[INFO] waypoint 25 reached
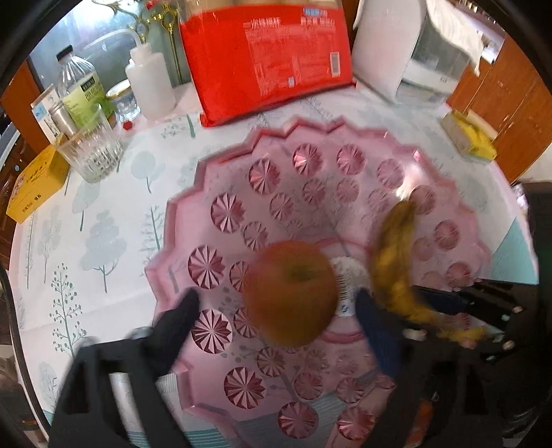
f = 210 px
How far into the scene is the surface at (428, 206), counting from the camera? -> 169 mm.
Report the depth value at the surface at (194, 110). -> 271 mm.
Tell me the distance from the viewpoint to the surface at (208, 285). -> 132 mm.
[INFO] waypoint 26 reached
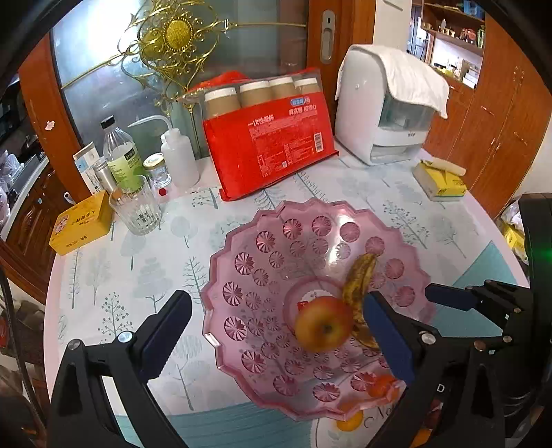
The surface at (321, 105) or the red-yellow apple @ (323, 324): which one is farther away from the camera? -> The surface at (321, 105).
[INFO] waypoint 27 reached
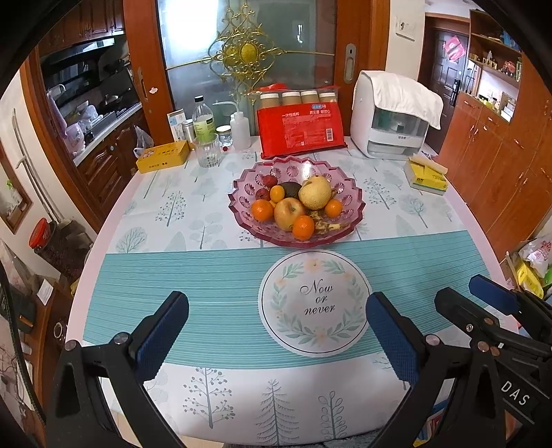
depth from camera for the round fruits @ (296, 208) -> 413 mm.
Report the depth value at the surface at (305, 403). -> 239 mm.
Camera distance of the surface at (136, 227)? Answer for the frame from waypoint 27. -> 467 mm.
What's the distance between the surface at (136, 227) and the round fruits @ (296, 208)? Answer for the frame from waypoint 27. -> 406 mm.
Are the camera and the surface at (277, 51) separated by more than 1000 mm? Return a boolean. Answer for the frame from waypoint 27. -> False
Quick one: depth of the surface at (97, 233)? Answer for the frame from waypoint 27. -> 1093 mm.
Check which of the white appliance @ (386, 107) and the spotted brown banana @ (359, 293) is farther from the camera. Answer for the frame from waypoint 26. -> The white appliance.
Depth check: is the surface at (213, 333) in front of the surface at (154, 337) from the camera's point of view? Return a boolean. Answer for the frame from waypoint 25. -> False
